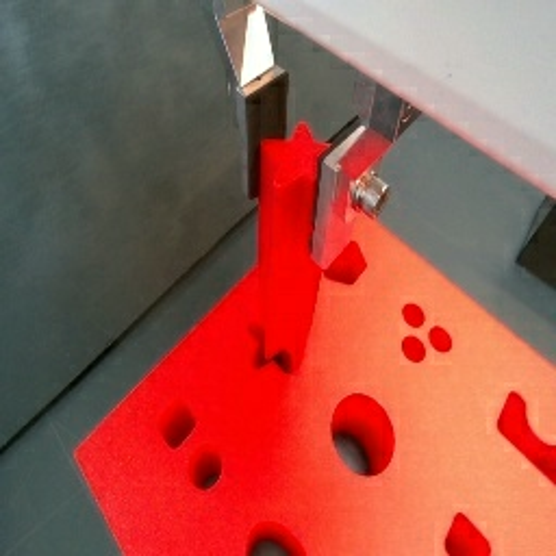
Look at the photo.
Tell me whether point (344,496) is closer to the camera than point (211,129). Reply YES or NO. -> YES
What's the depth to point (142,396)? [centimetres] Just the number. -> 19.8
From where the camera is, is point (266,77) the more distant one compared to point (172,316)? Reply YES or NO. -> NO
Is point (374,250) less than 14 centimeters from the camera? Reply YES or NO. -> NO
what is distance between point (374,250) and point (172,316)
[centimetres] Just the number. -> 16.6
What is the distance between the camera and point (370,485)? [centimetres] Just the number. -> 17.8
Compute the norm of the vector from point (370,485) to point (344,496). [centimetres] Just the number. -> 1.5
